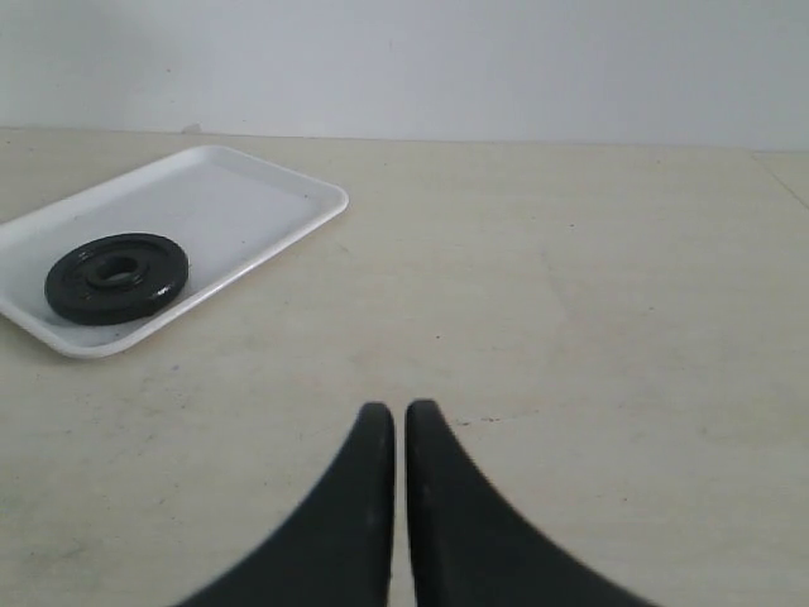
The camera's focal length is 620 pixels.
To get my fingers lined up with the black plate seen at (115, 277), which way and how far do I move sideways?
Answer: Something like 8 inches left.
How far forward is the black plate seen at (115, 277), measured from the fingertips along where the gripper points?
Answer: 13 inches from the fingertips.
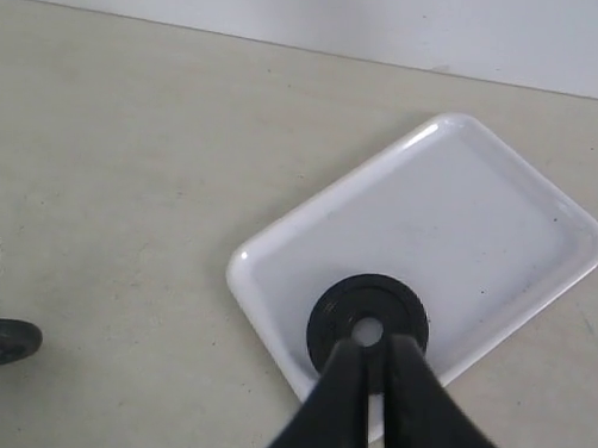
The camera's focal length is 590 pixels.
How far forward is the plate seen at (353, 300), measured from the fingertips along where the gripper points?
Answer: 12 inches from the fingertips.
